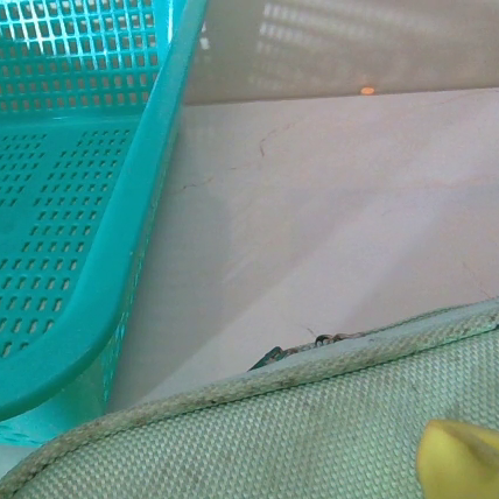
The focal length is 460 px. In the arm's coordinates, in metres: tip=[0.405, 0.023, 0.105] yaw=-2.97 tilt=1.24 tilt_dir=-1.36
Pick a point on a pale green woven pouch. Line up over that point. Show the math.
Pale green woven pouch: pixel (281, 466)
Spot straight below the gripper: (193, 449)
Error right in the picture ≈ 0.018 m
Error up in the picture ≈ -0.003 m
Picture right, in the arm's axes = (cos(yaw), sin(yaw)) = (cos(-2.97), sin(-2.97)) = (-0.985, -0.171)
Picture up, in the arm's axes = (-sin(yaw), cos(yaw)) = (0.171, -0.985)
Move = error right × picture right + error up × picture up = 0.018 × (-0.985, -0.171) + (-0.003) × (0.171, -0.985) = (-0.018, 0.000) m
Goal = tip + move = (0.405, 0.023) + (-0.018, 0.000) = (0.387, 0.023) m
Length of the move = √((-0.018)² + 0.000²) = 0.018 m
Lined up before the move (within 0.02 m)? 0.018 < 0.02, so yes
